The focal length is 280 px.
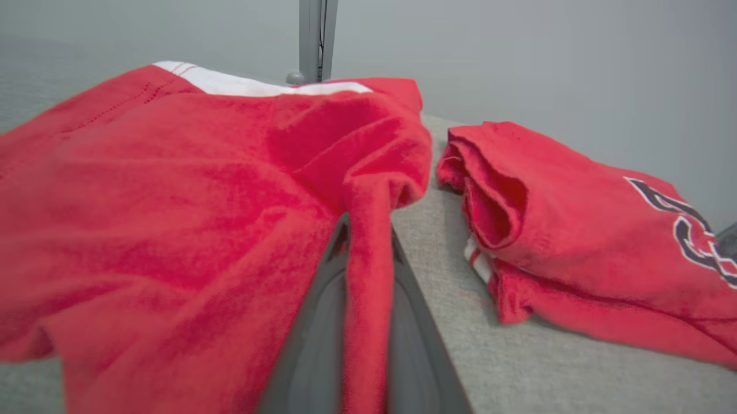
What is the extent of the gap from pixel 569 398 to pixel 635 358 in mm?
53

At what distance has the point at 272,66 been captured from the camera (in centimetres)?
54.3

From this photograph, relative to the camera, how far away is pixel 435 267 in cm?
15.0

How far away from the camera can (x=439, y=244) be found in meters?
0.161

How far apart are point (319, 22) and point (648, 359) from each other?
1.892ft

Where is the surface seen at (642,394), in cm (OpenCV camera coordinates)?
(13.2, 9.1, 12.4)

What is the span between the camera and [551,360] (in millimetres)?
128

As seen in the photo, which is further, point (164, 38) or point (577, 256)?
point (164, 38)

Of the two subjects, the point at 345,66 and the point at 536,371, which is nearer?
the point at 536,371

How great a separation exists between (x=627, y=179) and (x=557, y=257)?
0.516ft

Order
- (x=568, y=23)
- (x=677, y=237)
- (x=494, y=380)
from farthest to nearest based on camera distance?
1. (x=568, y=23)
2. (x=677, y=237)
3. (x=494, y=380)

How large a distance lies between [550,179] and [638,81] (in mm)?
492

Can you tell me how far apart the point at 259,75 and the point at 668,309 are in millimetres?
644

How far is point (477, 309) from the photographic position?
5.42 inches

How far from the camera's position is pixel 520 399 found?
4.50 inches

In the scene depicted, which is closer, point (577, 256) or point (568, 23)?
point (577, 256)

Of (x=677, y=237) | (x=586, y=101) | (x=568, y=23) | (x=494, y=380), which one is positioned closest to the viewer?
(x=494, y=380)

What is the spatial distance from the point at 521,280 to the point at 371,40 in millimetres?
483

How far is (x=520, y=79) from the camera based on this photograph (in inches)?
19.27

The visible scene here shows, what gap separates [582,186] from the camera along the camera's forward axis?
179 millimetres

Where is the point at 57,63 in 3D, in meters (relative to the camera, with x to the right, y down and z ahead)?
(-0.270, -0.123, 0.229)

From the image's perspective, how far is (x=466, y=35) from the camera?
1.492ft

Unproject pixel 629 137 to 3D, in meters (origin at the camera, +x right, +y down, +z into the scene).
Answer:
(0.510, -0.129, 0.526)
